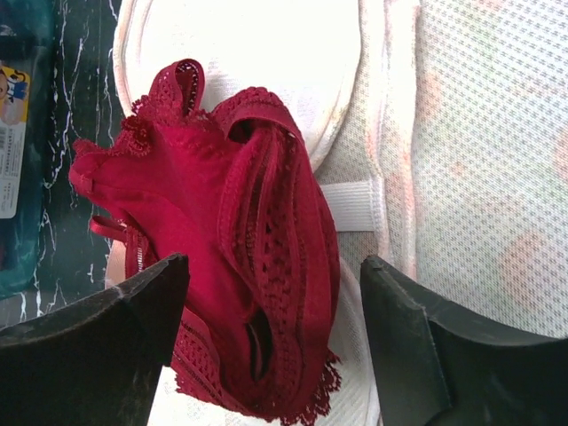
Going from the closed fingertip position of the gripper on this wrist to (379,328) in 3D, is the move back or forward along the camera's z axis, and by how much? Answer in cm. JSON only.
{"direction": "back", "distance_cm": 3.4}

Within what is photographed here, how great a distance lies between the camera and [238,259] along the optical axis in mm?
127

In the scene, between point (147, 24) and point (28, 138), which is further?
point (28, 138)

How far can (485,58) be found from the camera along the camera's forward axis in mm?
155

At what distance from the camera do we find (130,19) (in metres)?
0.234

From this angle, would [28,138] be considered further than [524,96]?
Yes

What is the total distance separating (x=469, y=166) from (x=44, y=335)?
0.156 metres

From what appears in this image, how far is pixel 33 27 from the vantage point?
0.329 meters

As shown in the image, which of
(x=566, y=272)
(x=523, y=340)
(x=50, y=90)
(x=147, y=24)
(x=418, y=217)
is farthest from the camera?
(x=50, y=90)

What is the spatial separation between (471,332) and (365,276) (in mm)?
64

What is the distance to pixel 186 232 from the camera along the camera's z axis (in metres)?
0.155

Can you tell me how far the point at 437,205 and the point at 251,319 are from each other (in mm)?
93

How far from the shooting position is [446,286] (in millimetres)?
165

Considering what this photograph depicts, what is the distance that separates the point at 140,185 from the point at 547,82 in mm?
168

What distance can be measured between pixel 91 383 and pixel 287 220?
7.2 centimetres

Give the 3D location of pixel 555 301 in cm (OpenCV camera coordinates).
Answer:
(10.3, 3.4, 14.3)

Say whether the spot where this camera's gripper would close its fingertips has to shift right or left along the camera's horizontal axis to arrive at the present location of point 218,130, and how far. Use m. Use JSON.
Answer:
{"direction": "left", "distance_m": 0.019}

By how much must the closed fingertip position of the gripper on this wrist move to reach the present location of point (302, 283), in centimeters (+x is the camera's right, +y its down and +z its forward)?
(1.1, 0.4, -2.1)

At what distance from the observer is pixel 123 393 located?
9.1 cm

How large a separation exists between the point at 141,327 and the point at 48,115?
328 millimetres

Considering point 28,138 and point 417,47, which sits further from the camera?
point 28,138

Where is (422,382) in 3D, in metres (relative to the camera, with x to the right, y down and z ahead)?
(0.029, 0.036, 0.079)

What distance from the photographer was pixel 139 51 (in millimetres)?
237

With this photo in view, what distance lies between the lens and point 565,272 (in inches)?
5.53

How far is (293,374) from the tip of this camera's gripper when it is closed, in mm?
41

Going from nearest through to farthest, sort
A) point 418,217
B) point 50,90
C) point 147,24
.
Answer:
point 418,217 → point 147,24 → point 50,90

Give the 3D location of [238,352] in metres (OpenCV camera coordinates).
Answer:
(-0.017, 0.053, 0.144)
